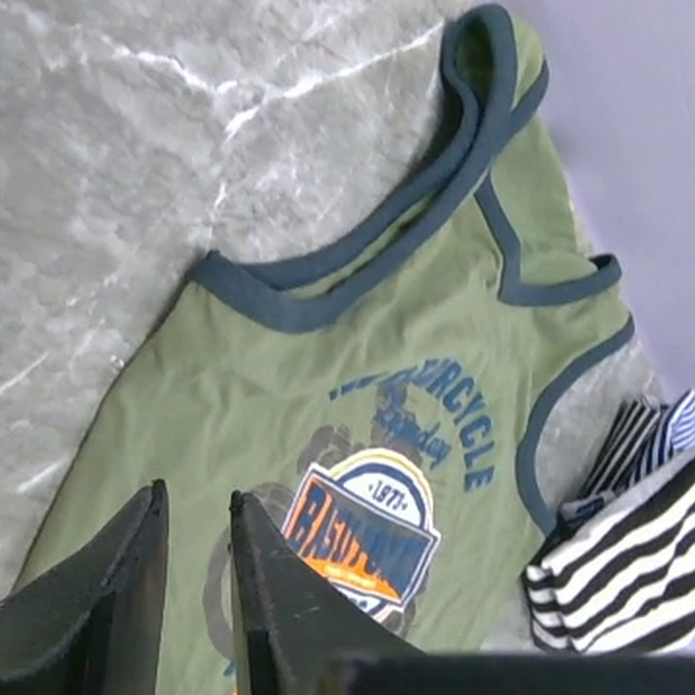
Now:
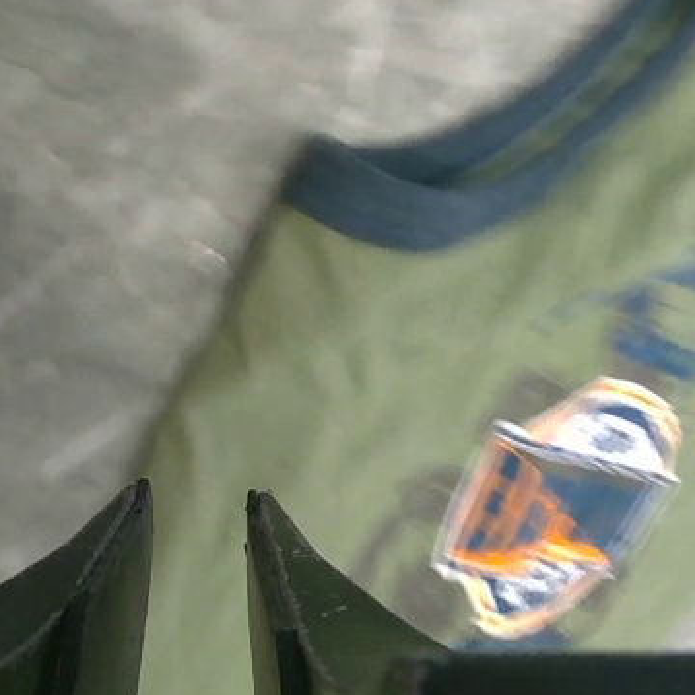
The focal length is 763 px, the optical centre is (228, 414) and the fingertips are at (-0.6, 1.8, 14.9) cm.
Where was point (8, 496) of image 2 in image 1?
out of view
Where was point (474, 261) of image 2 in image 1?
[298, 342]
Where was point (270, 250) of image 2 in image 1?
[179, 300]
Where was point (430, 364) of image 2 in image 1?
[267, 411]
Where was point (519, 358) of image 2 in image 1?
[323, 417]
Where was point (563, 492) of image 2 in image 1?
[357, 527]
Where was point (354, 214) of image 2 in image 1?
[231, 292]
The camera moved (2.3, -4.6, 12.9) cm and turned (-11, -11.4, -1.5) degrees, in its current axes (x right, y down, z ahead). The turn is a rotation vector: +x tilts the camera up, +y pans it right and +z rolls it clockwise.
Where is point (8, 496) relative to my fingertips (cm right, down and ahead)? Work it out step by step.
Same point in image 1: out of view, so can't triangulate
Depth by eye ≈ 18.7 cm
Right of the camera = (x − centre x) × depth / focal length = (8 − 228) × 18.7 / 763 = -5.4 cm
Down from the camera = (y − centre y) × depth / focal length = (496 − 414) × 18.7 / 763 = 2.0 cm
Offset = (right, down, depth) − fingertips = (-5.4, 2.0, 18.7) − (-0.6, 1.8, 14.9) = (-4.8, 0.2, 3.8) cm
Between the fingers? no
